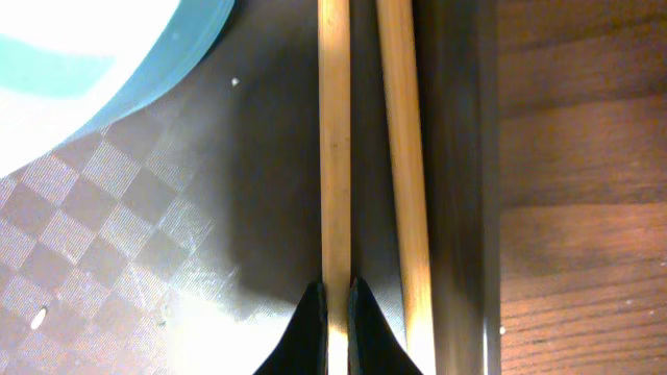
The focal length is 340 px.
Question: Is the camera more than 20 centimeters away from point [369, 223]? Reply YES or NO.
Answer: NO.

Question: Can you estimate how far point [192, 101] is from point [35, 357]?
Answer: Roughly 9.6 centimeters in a straight line.

Question: How far does point [26, 30] sit from point [369, 223]?
Answer: That's roughly 10.1 centimeters.

Question: What is the depth value of point [35, 357]?
Answer: Somewhere near 10.5 centimeters.

Question: the depth at point [193, 77]?
Answer: It's 8.8 centimeters away.

Question: Where along the depth axis is point [123, 238], counting from the camera?
Answer: The camera is 9.7 centimeters from point [123, 238].

Question: Estimate depth: point [192, 101].
Answer: 8.9 centimeters.

